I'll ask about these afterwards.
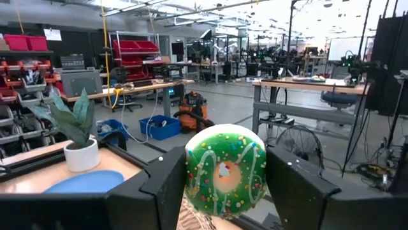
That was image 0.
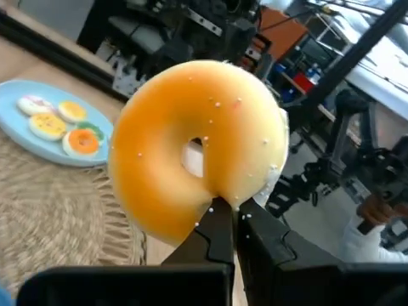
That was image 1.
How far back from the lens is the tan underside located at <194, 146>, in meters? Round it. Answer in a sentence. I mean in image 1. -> The camera sees the tan underside located at <194, 146> at a depth of 0.1 meters.
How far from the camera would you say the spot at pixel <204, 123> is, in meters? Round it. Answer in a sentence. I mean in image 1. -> Along the camera's viewing axis, the spot at pixel <204, 123> is 0.1 meters out.
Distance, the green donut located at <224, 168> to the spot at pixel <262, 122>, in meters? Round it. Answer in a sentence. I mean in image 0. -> distance from the green donut located at <224, 168> to the spot at pixel <262, 122> is roughly 2.9 meters
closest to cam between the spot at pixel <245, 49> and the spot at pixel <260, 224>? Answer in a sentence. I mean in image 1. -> Between the spot at pixel <245, 49> and the spot at pixel <260, 224>, the lens is nearest to the spot at pixel <260, 224>.
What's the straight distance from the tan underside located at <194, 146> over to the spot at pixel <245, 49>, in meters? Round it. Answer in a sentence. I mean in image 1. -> The straight-line distance between the tan underside located at <194, 146> and the spot at pixel <245, 49> is 0.3 meters.
